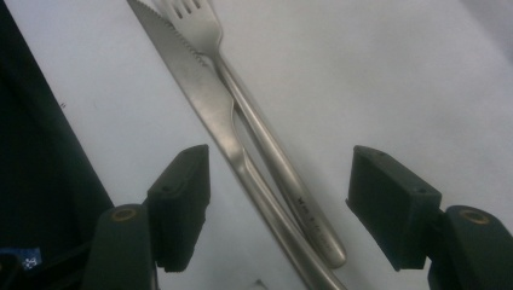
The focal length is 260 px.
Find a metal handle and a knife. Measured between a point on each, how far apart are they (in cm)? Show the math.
Metal handle: pixel (312, 220), depth ≈ 13.4 cm
Knife: pixel (208, 97), depth ≈ 14.8 cm
Offset across the image ≈ 8.6 cm
Depth offset = 14.8 − 13.4 = 1.4 cm
Total distance = √(offset across the image² + depth offset²) = √(8.6² + 1.4²) = 8.7 cm
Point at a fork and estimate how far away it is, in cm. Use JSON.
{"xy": [192, 18], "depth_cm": 15.5}
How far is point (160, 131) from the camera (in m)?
0.15
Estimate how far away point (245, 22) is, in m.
0.15
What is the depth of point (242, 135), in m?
0.14
